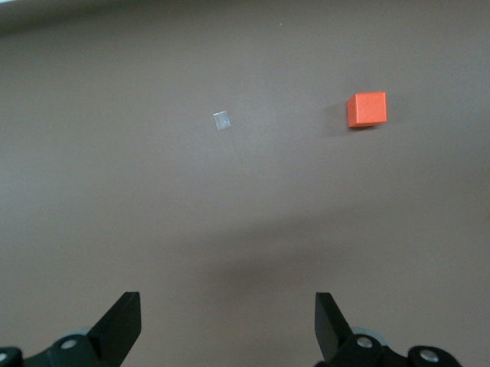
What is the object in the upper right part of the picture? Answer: It is an orange cube.
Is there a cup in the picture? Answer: No, there is no cup in the picture.
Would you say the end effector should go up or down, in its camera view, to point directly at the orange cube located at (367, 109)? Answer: up
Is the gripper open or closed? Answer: The gripper is open, with its two fingers spread wide apart.
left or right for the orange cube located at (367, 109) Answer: right
